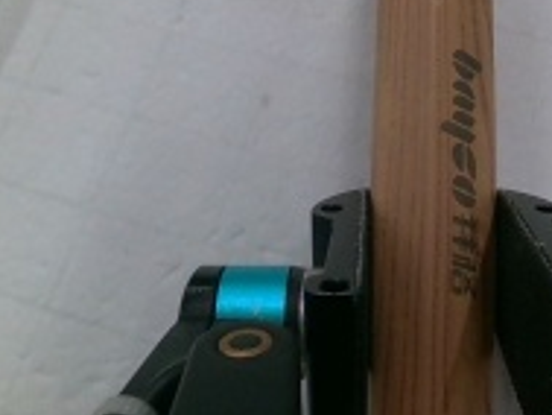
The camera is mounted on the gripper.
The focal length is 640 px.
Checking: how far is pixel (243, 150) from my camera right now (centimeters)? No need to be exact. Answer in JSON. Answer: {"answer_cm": 12}
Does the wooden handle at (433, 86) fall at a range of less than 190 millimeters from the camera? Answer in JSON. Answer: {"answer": true}
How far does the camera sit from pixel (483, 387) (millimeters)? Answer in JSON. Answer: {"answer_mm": 79}
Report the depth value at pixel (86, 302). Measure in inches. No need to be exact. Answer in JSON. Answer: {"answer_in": 5}
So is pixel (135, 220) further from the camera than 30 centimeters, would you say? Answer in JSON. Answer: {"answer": false}
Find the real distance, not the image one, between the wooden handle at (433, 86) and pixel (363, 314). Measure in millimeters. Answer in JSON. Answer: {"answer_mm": 35}
